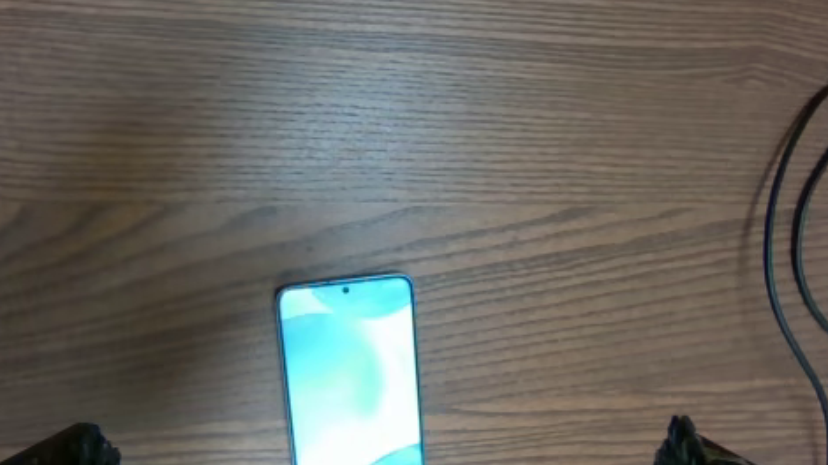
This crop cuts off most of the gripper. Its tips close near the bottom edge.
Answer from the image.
Question: how much left or right till im lined up with the phone at (x=347, y=330)
(in centimeters) Use signs: + is right.
Answer: -2.3

